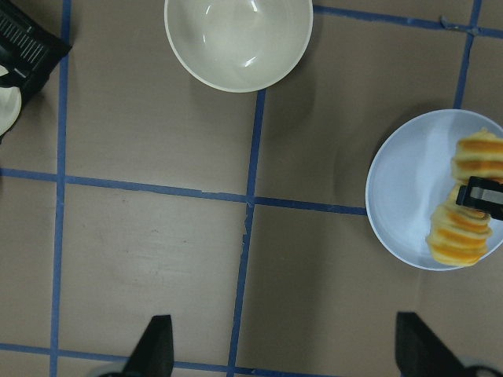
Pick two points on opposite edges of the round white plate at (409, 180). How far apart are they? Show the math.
Real span ≈ 19.2 cm
Opposite edges: (400, 259), (451, 109)
Span in pixels = √((451 - 400)² + (259 - 109)²) = 158 px
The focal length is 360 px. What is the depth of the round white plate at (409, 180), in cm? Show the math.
Distance from the camera = focal length · real span / span in pixels = 360 · 19.2 / 158 = 43.7 cm
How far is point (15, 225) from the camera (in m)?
0.466
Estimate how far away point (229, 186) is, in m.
0.465
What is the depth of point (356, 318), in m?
0.495
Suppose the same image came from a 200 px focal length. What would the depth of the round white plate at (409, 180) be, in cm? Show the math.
Distance from the camera = focal length · real span / span in pixels = 200 · 19.2 / 158 = 24.3 cm
